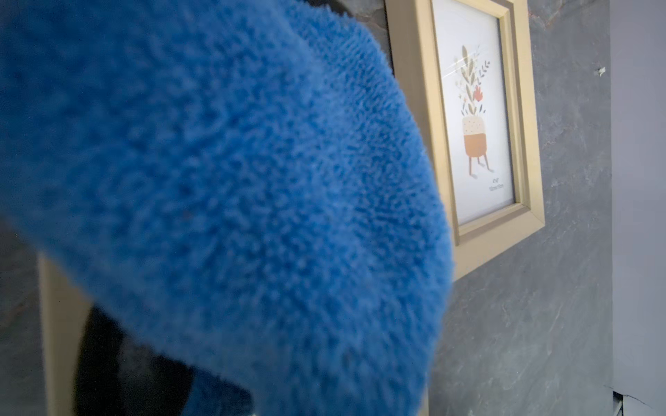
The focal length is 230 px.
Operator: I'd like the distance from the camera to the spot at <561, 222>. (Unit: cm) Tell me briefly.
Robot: The range from the camera to the spot at <561, 222> is 26.8 cm.
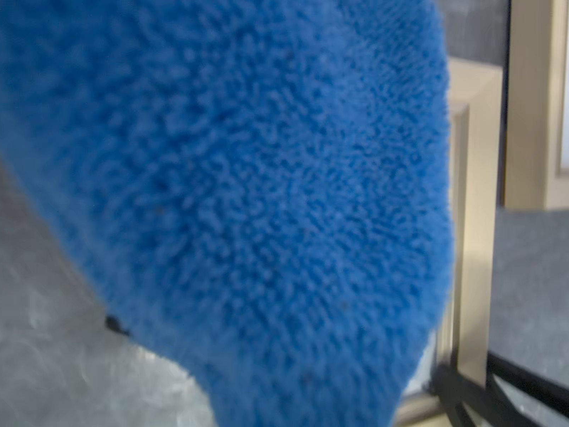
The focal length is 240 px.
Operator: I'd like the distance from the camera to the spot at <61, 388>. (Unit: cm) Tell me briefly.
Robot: The range from the camera to the spot at <61, 388> is 10.5 cm.
